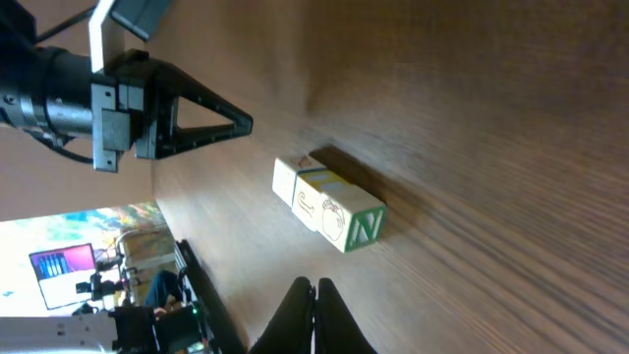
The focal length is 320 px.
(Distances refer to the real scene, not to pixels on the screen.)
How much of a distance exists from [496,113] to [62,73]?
252 mm

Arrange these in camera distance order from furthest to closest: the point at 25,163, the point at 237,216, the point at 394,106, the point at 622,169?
the point at 25,163
the point at 237,216
the point at 394,106
the point at 622,169

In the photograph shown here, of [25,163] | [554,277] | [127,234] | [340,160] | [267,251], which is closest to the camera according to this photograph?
[554,277]

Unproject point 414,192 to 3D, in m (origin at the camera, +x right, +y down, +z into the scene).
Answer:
(0.059, 0.009, 0.184)

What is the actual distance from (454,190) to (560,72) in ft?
0.220

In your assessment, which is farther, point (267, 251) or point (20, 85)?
point (267, 251)

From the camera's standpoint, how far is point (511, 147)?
5.47 inches

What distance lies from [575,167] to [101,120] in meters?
0.242

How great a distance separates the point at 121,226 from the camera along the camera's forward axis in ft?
7.494

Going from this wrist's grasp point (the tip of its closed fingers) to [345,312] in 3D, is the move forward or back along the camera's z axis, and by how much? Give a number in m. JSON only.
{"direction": "back", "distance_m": 0.024}

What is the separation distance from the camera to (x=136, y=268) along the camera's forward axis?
206.4 cm

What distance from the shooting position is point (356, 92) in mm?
211

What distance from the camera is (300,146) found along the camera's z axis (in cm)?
27.1

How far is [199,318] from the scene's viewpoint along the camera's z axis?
1.671ft

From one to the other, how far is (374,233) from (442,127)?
0.078m

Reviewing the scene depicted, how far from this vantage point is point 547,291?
134mm

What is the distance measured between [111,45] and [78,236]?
2493mm

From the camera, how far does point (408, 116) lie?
181mm

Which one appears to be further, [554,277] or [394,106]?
[394,106]

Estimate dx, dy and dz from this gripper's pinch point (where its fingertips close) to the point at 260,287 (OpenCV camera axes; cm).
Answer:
(-6.0, 9.7, 28.0)

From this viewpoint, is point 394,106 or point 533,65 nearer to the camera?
point 533,65

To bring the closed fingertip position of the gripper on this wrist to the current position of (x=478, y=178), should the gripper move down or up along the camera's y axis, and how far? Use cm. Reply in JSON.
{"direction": "up", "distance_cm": 3.4}

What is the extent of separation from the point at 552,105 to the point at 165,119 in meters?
0.230

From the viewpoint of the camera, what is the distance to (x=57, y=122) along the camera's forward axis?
0.680 ft

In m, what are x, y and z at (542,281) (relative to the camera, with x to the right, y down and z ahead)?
(0.099, 0.045, 0.135)

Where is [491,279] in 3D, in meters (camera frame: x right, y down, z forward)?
(0.087, 0.050, 0.153)

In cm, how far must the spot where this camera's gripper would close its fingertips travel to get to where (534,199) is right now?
10.6
